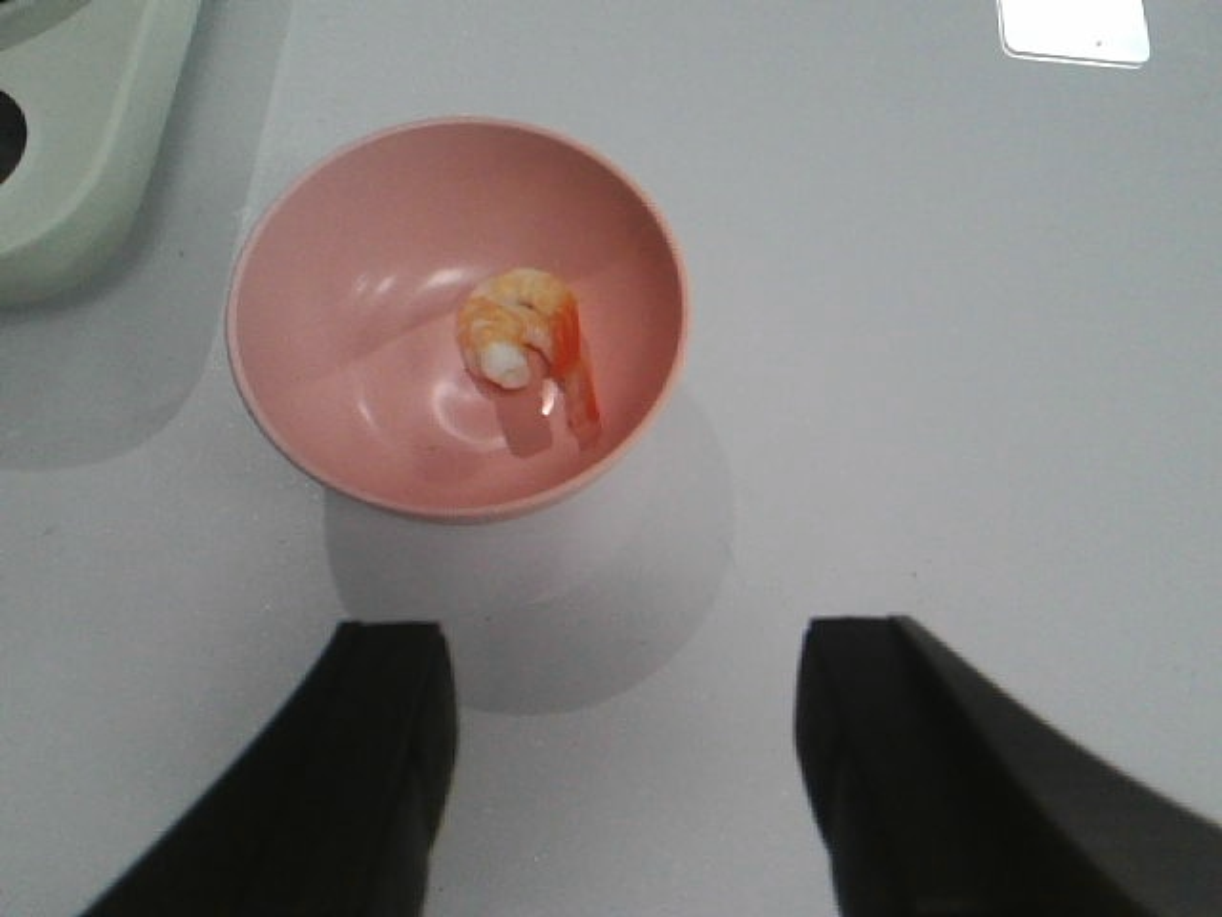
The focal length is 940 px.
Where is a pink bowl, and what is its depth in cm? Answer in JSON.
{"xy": [358, 268], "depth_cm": 31.3}
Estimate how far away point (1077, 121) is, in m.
0.391
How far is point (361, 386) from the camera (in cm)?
31.2
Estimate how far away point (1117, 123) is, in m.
0.391
